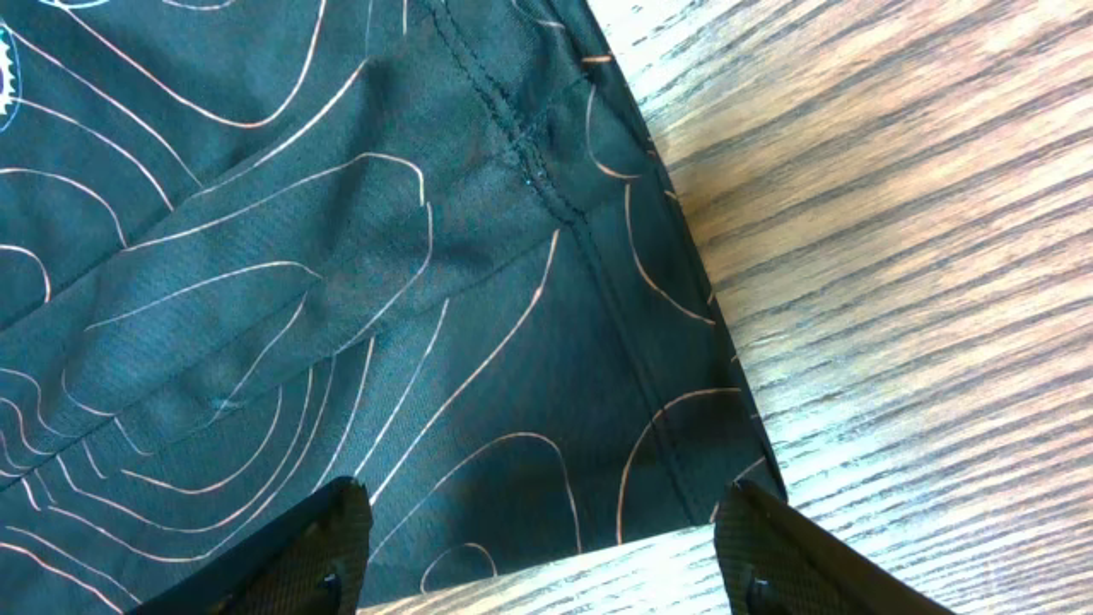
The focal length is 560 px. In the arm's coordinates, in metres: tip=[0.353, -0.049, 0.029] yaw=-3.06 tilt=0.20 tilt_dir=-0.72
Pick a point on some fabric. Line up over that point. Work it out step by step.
Fabric: at (354, 279)
Going straight down, the gripper lands at: (563, 413)
Offset right in the picture ~ -0.051 m
Offset up in the picture ~ 0.029 m
Picture right, in the arm's axes = (cos(yaw), sin(yaw)) = (cos(-3.06), sin(-3.06)) = (-0.997, -0.082)
Picture up, in the arm's axes = (-sin(yaw), cos(yaw)) = (0.082, -0.997)
Move = offset right * picture right + offset up * picture up = -0.051 * (-0.997, -0.082) + 0.029 * (0.082, -0.997) = (0.053, -0.025) m
New position = tip + move = (0.353, -0.049) + (0.053, -0.025) = (0.406, -0.074) m
Distance to move = sqrt(0.053**2 + (-0.025)**2) = 0.059 m
Lined up to begin with (within 0.02 m)? 0.059 >= 0.02, so no
